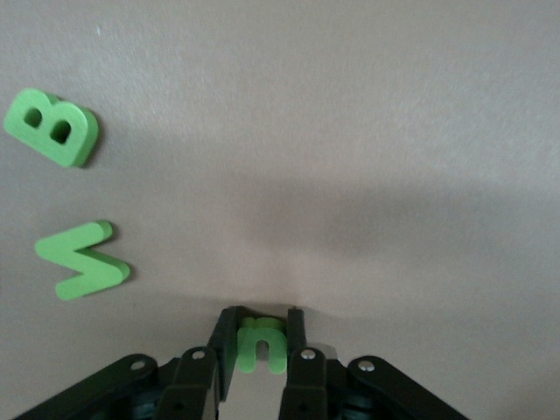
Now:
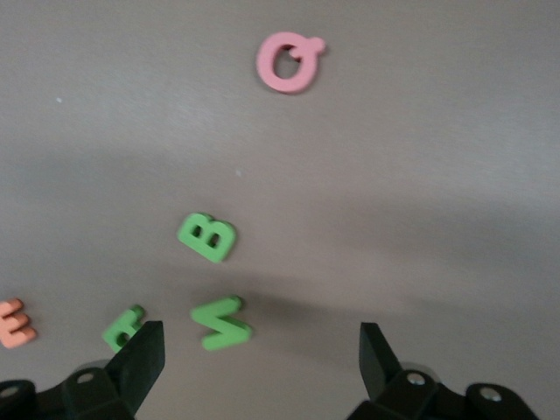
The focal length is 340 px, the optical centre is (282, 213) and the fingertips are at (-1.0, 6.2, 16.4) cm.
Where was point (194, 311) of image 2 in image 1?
[40, 241]
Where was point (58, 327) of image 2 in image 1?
out of view
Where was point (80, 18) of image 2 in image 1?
out of view
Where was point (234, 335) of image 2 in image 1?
[103, 276]
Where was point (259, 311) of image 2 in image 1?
[141, 242]
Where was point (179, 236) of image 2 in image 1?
[5, 124]
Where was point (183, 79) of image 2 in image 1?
out of view
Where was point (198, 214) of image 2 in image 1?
[34, 90]
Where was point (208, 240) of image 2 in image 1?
[54, 132]
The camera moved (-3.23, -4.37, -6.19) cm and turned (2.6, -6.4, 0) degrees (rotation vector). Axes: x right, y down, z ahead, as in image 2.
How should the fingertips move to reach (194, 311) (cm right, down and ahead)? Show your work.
In image 1: (40, 241)
Lens distortion: small
With the camera's turn undone = (40, 241) rotated by (-2.6, 6.4, 0) degrees = (92, 254)
Disparity in x = 92 - 194 = -102 px
Pixels from centre = 92 - 282 = -190 px
Depth = (focal length × move right - pixels from centre × move ahead) / disparity = (340 × (-3.23) - (-190) × (-6.19)) / (-102) = (-1098.2 - 1176.1) / (-102) = -2274.3 / (-102) = 22.3 cm
Right of the camera = (x - centre x) × depth / focal length = (194 - 282) × 22.3 / 340 = -5.8 cm
Down from the camera = (y - centre y) × depth / focal length = (311 - 213) × 22.3 / 340 = 6.4 cm
Offset = (right, down, depth) - fingertips = (-5.8, 6.4, 22.3) - (-1.0, 6.2, 16.4) = (-4.8, 0.2, 5.9) cm
Between the fingers? no
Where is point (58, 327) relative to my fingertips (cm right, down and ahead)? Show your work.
In image 1: out of view, so can't triangulate
Estimated depth ≈ 24.1 cm
Right of the camera ≈ -16.1 cm
Down from the camera ≈ 8.2 cm
Offset = (right, down, depth) - fingertips = (-16.1, 8.2, 24.1) - (-1.0, 6.2, 16.4) = (-15.1, 2.0, 7.7) cm
Between the fingers? no
